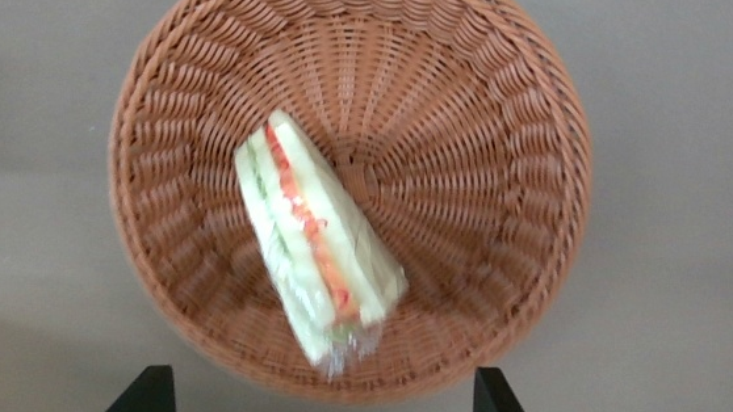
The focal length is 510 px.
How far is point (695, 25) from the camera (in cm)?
32.8
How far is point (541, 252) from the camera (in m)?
0.325
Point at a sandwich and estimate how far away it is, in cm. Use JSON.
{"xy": [315, 244], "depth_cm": 27.8}
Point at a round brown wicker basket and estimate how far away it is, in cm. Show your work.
Location: (495, 127)
Edges: (181, 1), (519, 338)
Span in the image = sqrt((519 - 181)^2 + (338 - 1)^2) = 477 px
True span: about 29.0 cm
Depth = focal length * true span / span in the image = 510 * 29.0 / 477 = 31.0 cm
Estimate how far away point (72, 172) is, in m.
0.369
